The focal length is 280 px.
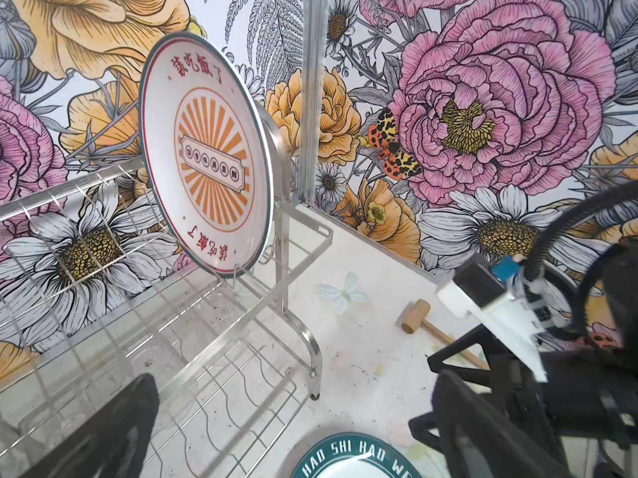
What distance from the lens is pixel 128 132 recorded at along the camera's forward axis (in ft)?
1.453

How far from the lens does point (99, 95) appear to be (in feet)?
1.286

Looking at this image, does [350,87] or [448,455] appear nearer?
[448,455]

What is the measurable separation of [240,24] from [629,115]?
625 millimetres

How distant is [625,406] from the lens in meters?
0.212

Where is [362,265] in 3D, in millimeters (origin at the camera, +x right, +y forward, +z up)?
(101, 695, -58)

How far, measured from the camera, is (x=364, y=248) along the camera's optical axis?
2.411 ft

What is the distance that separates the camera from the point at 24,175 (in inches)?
14.34

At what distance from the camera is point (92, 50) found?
365 mm

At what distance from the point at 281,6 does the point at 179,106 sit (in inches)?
17.87

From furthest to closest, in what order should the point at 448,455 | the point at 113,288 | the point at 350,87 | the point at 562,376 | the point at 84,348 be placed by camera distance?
the point at 350,87, the point at 113,288, the point at 84,348, the point at 562,376, the point at 448,455

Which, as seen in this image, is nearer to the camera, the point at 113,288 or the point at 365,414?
the point at 365,414

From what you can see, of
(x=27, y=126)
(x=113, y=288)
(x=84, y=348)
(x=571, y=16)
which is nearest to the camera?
(x=27, y=126)

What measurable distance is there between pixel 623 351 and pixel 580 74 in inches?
15.97

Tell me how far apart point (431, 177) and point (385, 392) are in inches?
16.49

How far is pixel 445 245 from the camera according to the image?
0.695 meters

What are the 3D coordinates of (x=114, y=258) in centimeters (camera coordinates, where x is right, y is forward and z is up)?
(-39.5, 51.8, -3.4)

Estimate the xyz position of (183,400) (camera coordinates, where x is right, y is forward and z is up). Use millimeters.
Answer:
(-219, 447, -241)

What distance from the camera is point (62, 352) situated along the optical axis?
1.566 feet

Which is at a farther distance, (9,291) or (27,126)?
(9,291)

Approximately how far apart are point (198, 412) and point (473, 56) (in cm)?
70.8

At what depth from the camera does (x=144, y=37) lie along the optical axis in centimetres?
40.5

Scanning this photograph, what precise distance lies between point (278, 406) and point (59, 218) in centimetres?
44.8
